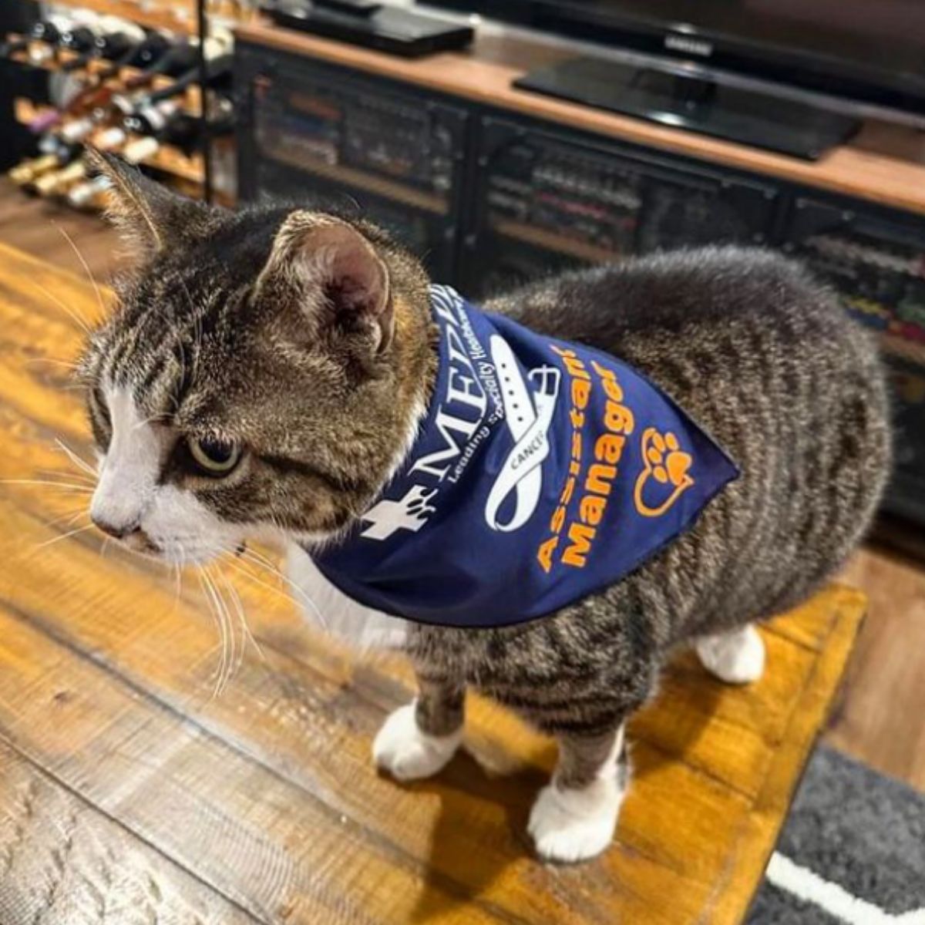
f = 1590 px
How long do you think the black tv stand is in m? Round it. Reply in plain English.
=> It measures roughly 0.4m.
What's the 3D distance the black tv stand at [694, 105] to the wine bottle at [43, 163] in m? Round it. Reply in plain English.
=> Roughly 1.1m in a straight line.
